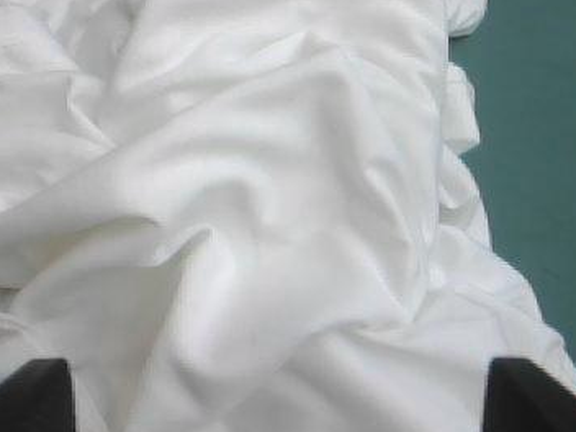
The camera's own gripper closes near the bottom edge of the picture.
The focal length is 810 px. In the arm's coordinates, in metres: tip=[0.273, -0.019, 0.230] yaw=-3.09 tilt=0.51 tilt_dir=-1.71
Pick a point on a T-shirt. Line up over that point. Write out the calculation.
T-shirt: at (236, 177)
Going straight down, the gripper lands at: (247, 369)
Error right in the picture: about -0.002 m
Error up in the picture: about 0.051 m
Picture right, in the arm's axes = (cos(yaw), sin(yaw)) = (cos(-3.09), sin(-3.09)) = (-0.999, -0.052)
Picture up, in the arm's axes = (-sin(yaw), cos(yaw)) = (0.052, -0.999)
Move = error right * picture right + error up * picture up = -0.002 * (-0.999, -0.052) + 0.051 * (0.052, -0.999) = (0.005, -0.051) m
Target = tip + move = (0.273, -0.019) + (0.005, -0.051) = (0.278, -0.070) m
Distance to move = sqrt(0.005^2 + (-0.051)^2) = 0.051 m
Lined up to begin with (within 0.02 m)? 0.051 >= 0.02, so no
